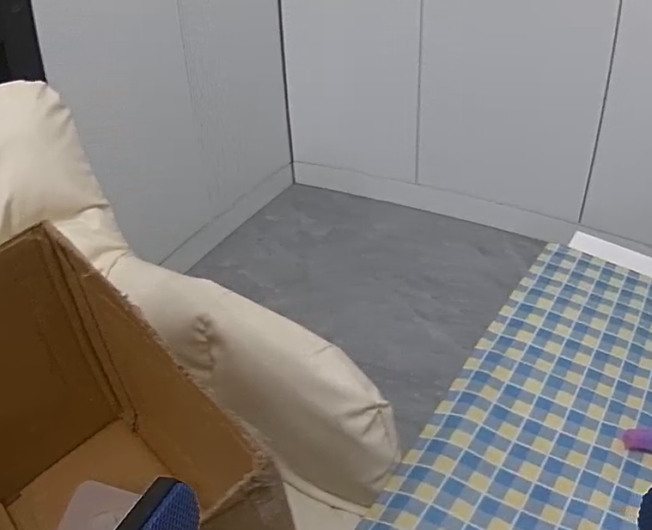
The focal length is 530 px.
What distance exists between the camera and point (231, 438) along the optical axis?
22.7 cm

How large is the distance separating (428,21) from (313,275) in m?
0.704

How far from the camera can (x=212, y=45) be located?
123.7cm

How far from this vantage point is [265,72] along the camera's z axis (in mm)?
1445

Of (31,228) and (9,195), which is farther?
(9,195)

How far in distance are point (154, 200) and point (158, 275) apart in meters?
0.820

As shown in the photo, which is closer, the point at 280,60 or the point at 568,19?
the point at 568,19

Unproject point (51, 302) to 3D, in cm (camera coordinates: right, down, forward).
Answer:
(-21.9, 2.3, 37.8)

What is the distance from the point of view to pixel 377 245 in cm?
140.5

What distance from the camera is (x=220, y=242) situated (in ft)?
4.905

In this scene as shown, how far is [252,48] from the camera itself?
1.369 meters

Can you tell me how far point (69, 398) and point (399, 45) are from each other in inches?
46.28

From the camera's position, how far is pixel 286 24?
141.9 centimetres

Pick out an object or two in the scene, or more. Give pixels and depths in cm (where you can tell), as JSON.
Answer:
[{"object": "clear plastic container", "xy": [90, 514]}, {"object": "grey floor", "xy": [352, 269], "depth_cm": 133.7}]

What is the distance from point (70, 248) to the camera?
317 millimetres

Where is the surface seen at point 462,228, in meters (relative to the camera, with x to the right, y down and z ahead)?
(0.378, -0.107, 1.439)

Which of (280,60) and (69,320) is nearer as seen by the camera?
(69,320)

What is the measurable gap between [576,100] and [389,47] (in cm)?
49.7
